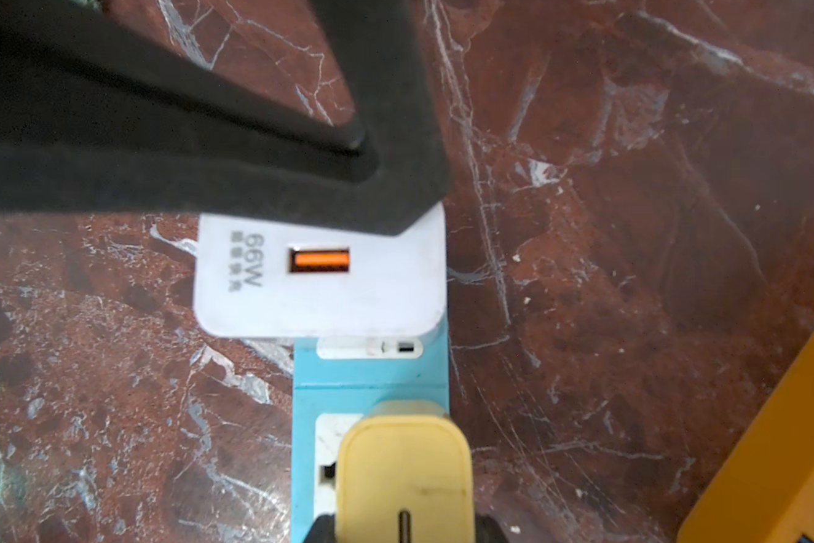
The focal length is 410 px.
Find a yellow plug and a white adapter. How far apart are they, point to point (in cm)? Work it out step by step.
Yellow plug: pixel (405, 463), depth ≈ 8.4 cm
White adapter: pixel (282, 279), depth ≈ 8.2 cm
Gap across the image ≈ 4.2 cm
Depth gap = 8.4 − 8.2 = 0.2 cm
Total distance = √(gap across the image² + depth gap²) = √(4.2² + 0.2²) = 4.2 cm
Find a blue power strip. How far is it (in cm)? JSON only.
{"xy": [335, 387], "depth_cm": 12.4}
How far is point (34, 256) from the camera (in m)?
0.18
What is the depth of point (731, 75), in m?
0.16
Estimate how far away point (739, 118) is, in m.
0.16
